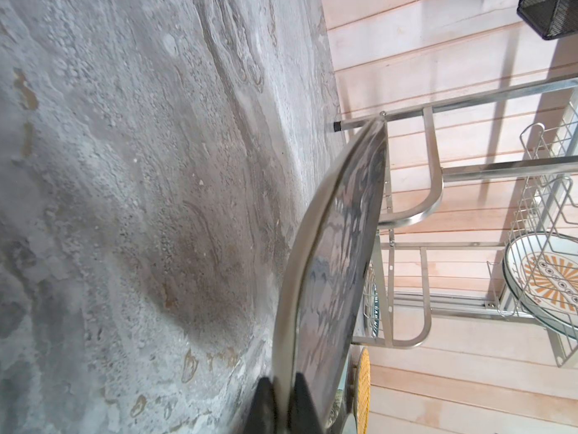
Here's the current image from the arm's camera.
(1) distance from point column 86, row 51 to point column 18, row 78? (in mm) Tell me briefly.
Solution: I get 29 mm.
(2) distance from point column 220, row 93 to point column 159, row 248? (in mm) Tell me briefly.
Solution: I get 111 mm.
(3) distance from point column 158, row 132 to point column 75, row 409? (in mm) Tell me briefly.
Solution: I get 117 mm.
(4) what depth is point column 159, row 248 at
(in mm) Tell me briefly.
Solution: I'd say 140 mm.
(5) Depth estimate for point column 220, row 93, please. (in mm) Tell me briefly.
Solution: Around 195 mm.
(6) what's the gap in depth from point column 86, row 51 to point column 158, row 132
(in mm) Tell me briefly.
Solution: Point column 158, row 132 is farther by 31 mm.
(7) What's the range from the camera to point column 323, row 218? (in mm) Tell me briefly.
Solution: Approximately 94 mm.
